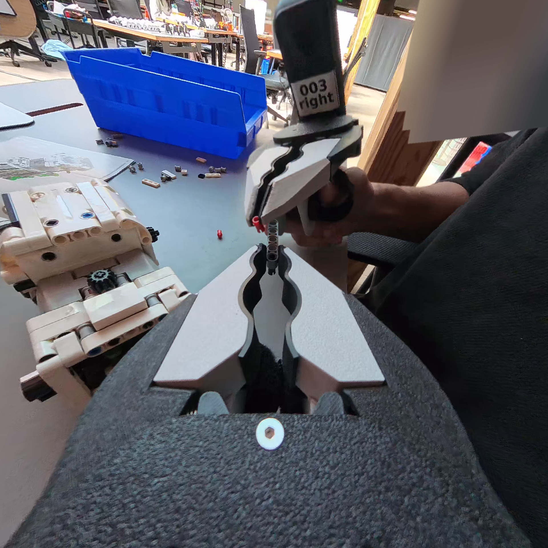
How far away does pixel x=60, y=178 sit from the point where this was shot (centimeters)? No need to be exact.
The depth is 29 cm.

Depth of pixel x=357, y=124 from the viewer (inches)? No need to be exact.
About 8 in.

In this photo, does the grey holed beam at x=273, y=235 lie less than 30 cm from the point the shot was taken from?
Yes.

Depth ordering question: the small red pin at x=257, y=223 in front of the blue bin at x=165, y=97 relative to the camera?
Yes.

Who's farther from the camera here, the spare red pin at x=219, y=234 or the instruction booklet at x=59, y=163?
That would be the instruction booklet.

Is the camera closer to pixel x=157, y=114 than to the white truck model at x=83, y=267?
No.

